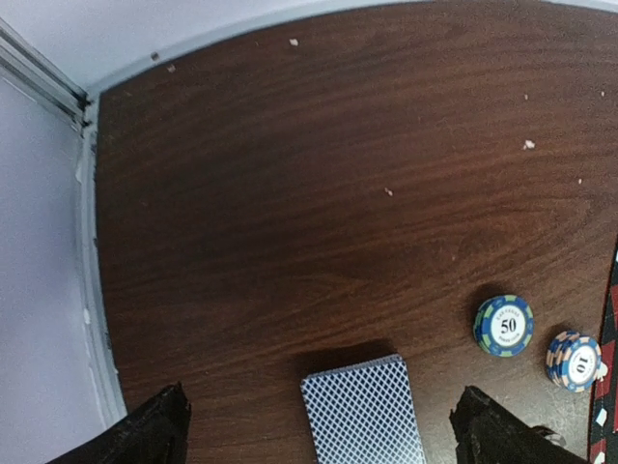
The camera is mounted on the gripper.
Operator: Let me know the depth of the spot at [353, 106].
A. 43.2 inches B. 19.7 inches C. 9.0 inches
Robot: C
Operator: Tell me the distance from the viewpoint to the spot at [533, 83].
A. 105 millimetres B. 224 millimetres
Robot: B
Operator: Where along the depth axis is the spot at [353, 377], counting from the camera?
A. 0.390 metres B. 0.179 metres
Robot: B
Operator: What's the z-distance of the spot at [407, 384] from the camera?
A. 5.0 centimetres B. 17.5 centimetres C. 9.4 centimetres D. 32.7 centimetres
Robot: B
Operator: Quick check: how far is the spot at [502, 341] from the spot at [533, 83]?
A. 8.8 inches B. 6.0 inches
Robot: A
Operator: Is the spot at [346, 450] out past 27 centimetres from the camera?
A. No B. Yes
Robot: A
